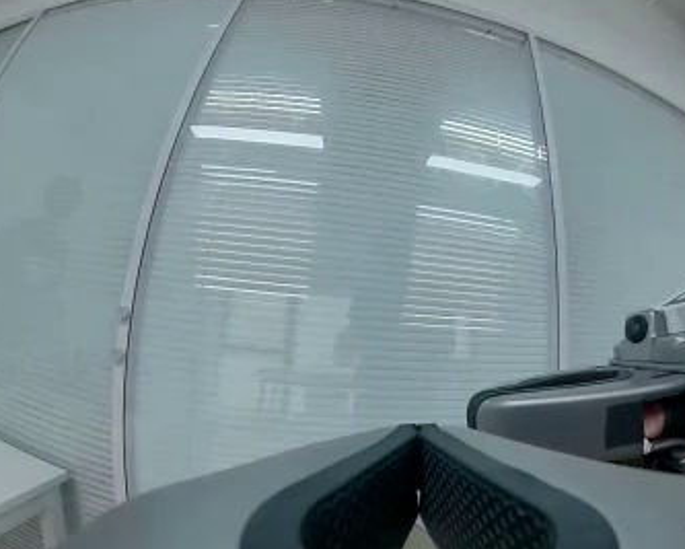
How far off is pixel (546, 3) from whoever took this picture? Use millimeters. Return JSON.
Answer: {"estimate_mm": 972}
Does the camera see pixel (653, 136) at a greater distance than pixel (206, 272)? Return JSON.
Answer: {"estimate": true}
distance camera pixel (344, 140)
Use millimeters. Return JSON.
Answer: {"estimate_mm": 806}
